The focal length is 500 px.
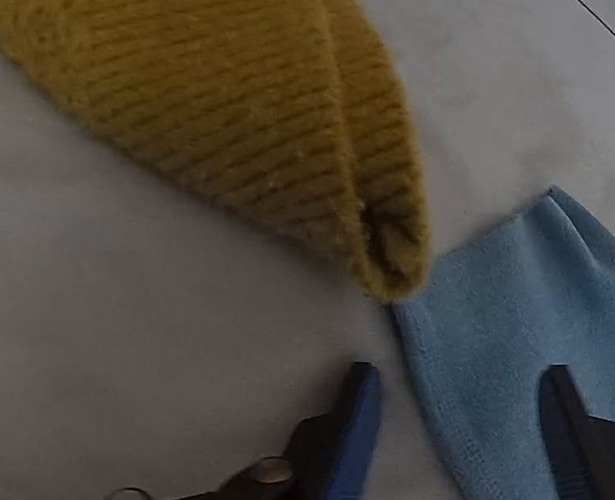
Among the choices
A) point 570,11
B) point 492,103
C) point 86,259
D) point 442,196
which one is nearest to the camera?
point 86,259

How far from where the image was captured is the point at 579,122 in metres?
0.201

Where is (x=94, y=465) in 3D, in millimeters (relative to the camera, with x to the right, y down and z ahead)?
(-54, 49, 105)

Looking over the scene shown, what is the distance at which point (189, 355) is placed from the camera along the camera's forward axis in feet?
0.400

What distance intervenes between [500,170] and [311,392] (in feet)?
0.354

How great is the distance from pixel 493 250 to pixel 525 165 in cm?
5.0

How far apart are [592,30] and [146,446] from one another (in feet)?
0.972

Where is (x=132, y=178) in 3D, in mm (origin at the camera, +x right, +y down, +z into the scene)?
(-49, -19, 131)

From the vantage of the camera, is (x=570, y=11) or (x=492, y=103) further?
(x=570, y=11)

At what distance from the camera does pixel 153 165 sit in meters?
0.132

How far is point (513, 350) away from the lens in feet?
0.454

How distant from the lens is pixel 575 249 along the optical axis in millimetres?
151

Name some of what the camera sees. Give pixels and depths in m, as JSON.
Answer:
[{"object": "blue garment", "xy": [568, 306], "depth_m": 0.148}]

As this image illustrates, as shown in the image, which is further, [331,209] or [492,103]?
[492,103]

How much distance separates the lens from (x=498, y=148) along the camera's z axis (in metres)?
0.178

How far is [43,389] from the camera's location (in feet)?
0.354

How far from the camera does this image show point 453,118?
0.579 feet

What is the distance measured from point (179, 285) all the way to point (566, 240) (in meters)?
0.123
